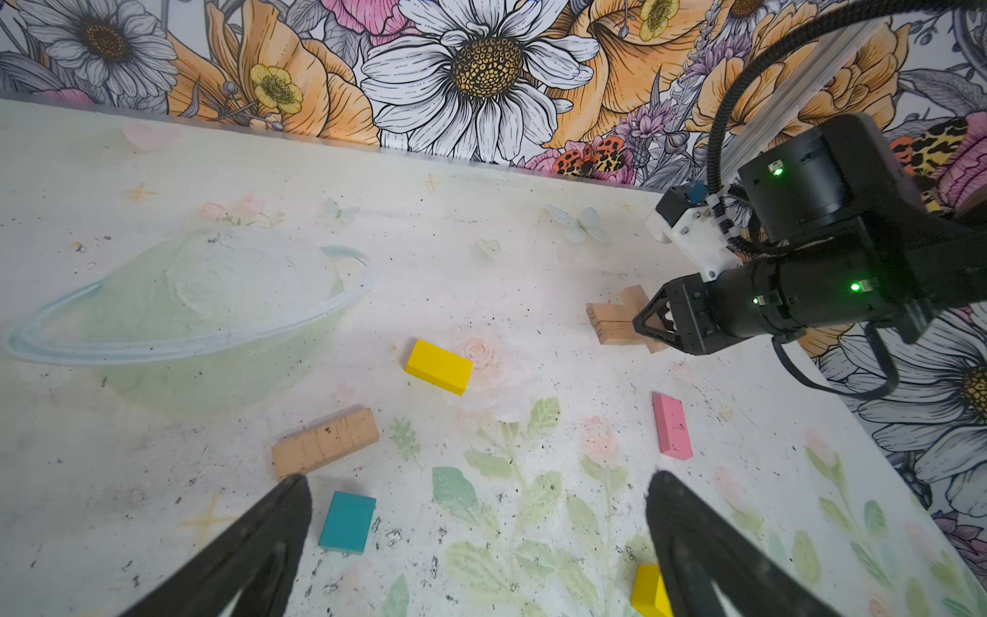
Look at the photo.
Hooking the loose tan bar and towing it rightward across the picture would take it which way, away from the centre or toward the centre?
toward the centre

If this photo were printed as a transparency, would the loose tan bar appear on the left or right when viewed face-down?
right

